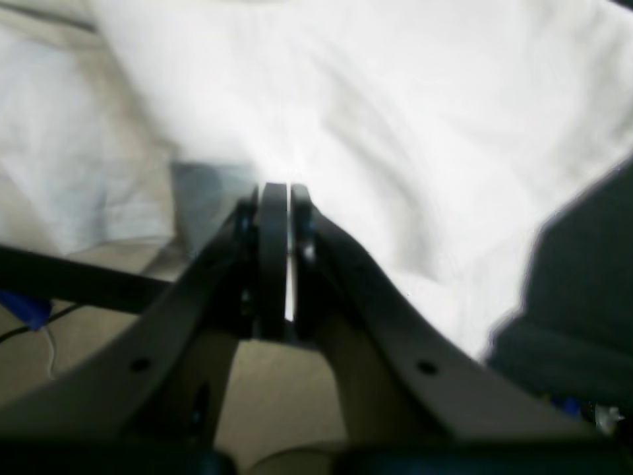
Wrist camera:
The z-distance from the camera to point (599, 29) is 0.171 m.
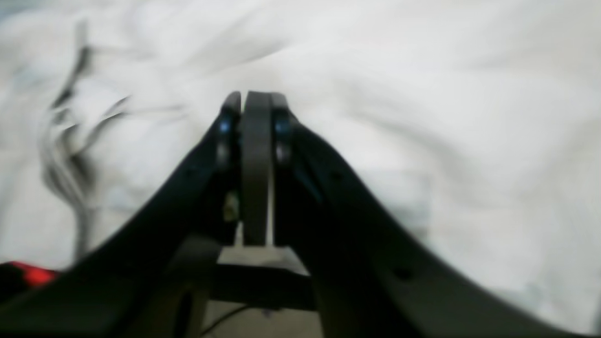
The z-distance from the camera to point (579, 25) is 0.172 m.
